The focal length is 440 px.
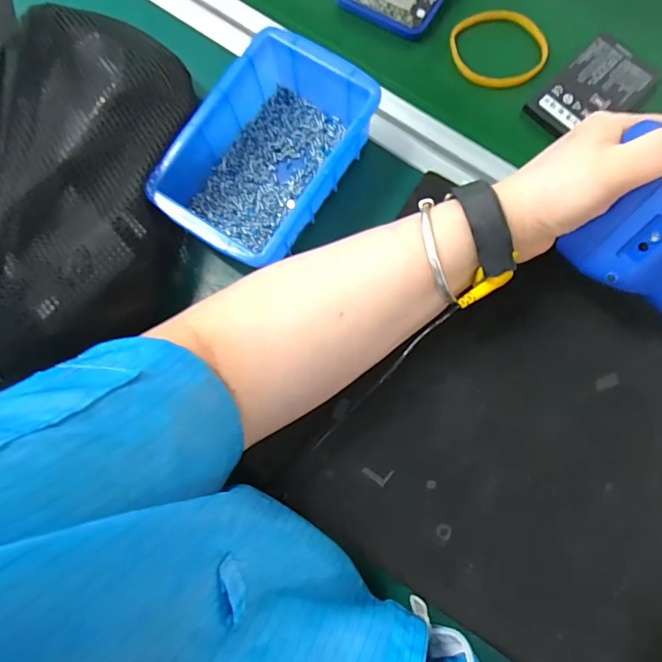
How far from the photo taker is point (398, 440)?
298mm

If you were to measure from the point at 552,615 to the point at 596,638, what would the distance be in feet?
0.086

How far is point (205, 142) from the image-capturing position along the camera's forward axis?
0.312 metres

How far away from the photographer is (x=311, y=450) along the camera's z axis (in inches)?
11.62

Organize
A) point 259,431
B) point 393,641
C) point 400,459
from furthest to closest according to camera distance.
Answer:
1. point 400,459
2. point 259,431
3. point 393,641

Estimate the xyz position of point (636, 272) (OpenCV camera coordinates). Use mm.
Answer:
(173, -33, 251)

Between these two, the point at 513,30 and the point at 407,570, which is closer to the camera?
the point at 407,570

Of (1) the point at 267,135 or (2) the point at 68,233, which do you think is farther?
(1) the point at 267,135

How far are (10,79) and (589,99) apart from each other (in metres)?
0.404

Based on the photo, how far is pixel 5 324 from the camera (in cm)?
28.1

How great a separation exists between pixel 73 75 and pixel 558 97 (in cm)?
35.2

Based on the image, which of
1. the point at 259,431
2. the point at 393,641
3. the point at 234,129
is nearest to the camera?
the point at 393,641

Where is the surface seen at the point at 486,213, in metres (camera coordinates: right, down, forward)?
(0.088, -0.066, 0.249)

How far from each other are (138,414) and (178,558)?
5.9 centimetres

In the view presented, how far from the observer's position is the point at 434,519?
0.287m

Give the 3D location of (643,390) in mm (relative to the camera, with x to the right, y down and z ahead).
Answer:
(207, 40, 292)

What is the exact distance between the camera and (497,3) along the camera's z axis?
0.360 m

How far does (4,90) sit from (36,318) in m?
0.148

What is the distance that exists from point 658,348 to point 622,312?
3.2 cm

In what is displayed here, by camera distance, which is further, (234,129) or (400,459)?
(234,129)

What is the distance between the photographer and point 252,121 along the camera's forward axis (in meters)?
0.339

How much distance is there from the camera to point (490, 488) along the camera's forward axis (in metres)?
0.295

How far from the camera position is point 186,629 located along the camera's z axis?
0.530ft
